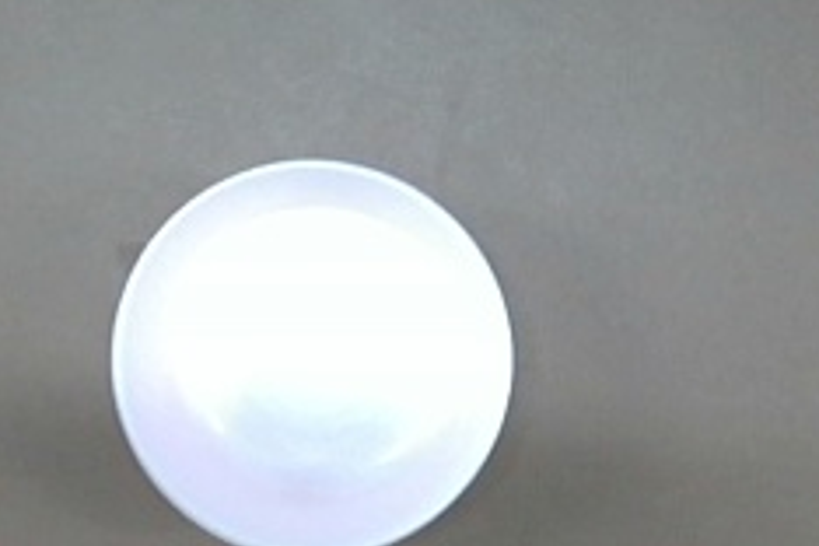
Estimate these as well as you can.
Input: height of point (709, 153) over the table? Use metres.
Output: 0.000 m
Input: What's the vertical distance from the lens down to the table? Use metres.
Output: 0.450 m
